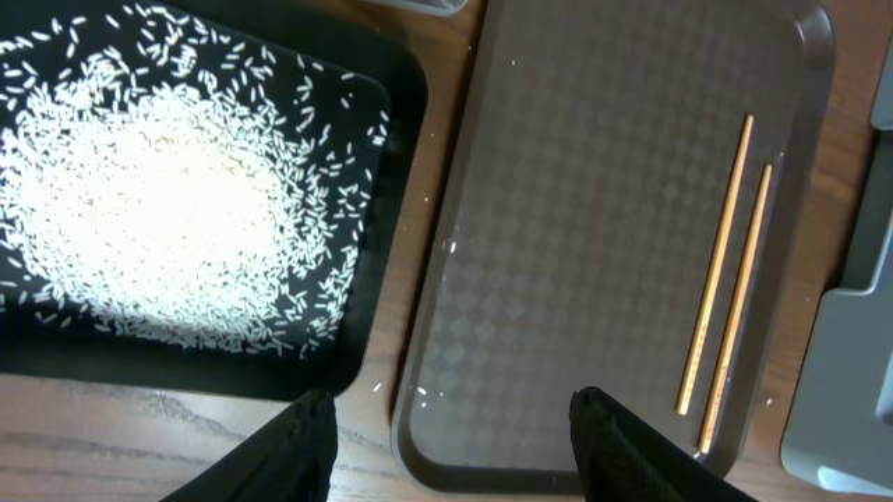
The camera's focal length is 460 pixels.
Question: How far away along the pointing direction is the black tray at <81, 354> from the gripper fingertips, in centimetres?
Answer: approx. 9.6cm

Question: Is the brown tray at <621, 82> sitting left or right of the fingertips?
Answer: right

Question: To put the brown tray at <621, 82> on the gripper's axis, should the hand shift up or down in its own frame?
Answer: up

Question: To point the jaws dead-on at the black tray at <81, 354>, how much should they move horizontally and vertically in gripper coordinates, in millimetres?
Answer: left by 172mm, down by 64mm

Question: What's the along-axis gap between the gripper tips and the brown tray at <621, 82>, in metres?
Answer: approx. 0.260m

